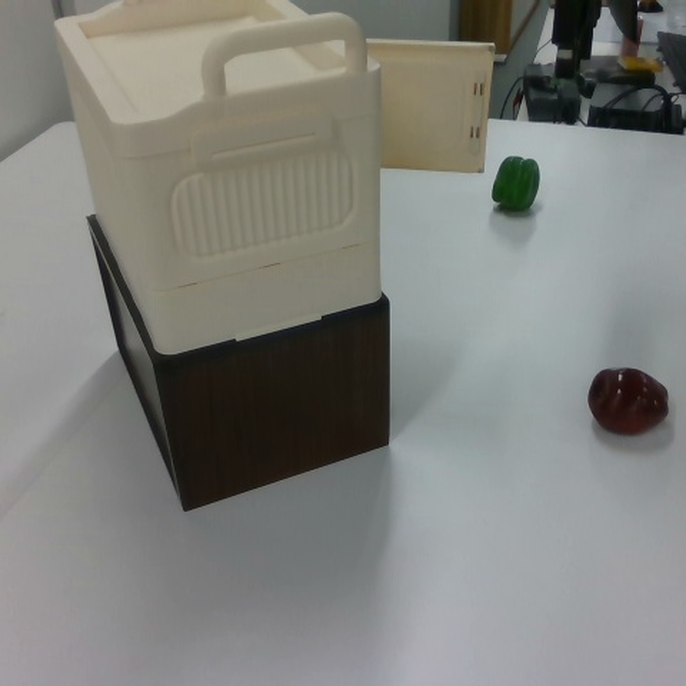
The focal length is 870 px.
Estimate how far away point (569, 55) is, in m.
1.058
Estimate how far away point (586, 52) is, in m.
1.144
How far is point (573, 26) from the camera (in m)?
1.023
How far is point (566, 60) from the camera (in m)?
1.063
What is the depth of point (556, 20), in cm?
102.9
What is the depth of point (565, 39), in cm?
103.6
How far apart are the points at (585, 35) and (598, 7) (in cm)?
4.4
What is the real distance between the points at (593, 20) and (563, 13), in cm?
10.7
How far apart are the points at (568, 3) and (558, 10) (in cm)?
1.4
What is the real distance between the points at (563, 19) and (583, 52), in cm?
13.3
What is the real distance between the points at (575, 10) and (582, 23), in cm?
3.6
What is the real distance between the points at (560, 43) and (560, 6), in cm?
4.2
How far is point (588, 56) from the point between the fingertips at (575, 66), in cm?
4.3
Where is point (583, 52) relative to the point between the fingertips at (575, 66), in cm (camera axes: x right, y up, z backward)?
1.9, 2.8, -2.8
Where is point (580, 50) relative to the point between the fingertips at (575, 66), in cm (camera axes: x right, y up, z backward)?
1.5, 3.0, -2.8
